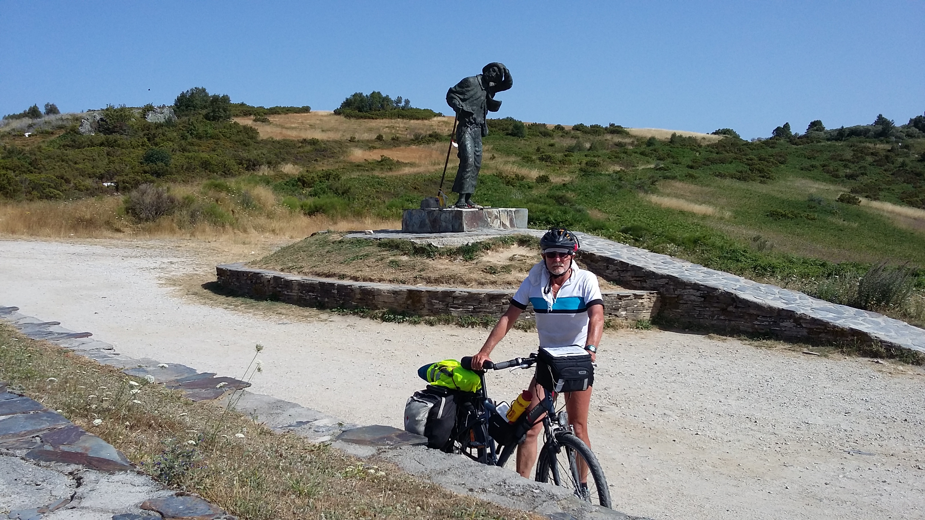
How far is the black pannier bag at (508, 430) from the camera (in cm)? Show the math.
Endpoints: (488, 425), (533, 425)
True span ≈ 22.8 cm
Span in the image = 533 - 488 = 45 px
Focal length ≈ 740 px
Depth = focal length · true span / span in the image = 740 · 22.8 / 45 = 374.9 cm
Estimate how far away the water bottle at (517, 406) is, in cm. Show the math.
Endpoints: (530, 392), (507, 419)
True span ≈ 18.1 cm
Span in the image = √((530 - 507)² + (419 - 392)²) = 35 px
Depth = focal length · true span / span in the image = 740 · 18.1 / 35 = 382.7 cm
